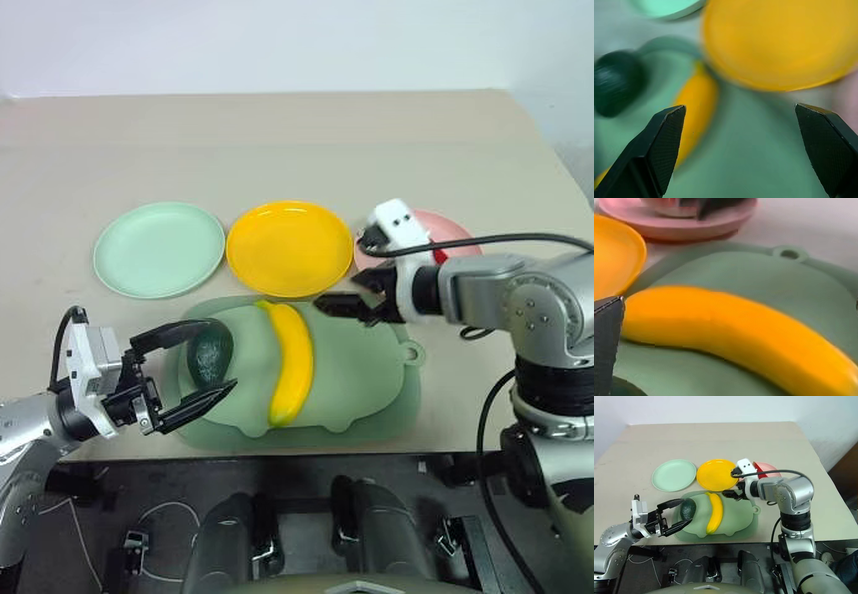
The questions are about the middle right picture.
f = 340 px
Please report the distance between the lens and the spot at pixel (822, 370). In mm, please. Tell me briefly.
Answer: About 186 millimetres from the camera.
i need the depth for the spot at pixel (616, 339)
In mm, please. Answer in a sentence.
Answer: I'd estimate 97 millimetres.
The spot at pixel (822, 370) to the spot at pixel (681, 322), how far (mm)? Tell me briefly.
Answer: About 88 millimetres, straight-line.
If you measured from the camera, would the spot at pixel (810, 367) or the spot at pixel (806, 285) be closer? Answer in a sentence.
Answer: The spot at pixel (810, 367) is closer.
